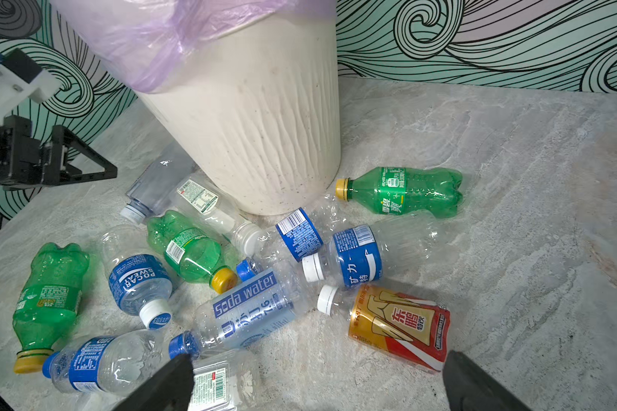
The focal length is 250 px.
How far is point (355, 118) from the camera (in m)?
0.48
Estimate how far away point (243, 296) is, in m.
0.28
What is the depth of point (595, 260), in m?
0.29
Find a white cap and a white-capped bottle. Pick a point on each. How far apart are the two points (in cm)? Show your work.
White cap: pixel (155, 314), depth ≈ 30.5 cm
White-capped bottle: pixel (140, 282), depth ≈ 31.5 cm
Offset across the image ≈ 4.1 cm
Depth offset = 31.5 - 30.5 = 1.0 cm
Total distance = sqrt(offset across the image^2 + depth offset^2) = sqrt(4.1^2 + 1.0^2) = 4.2 cm
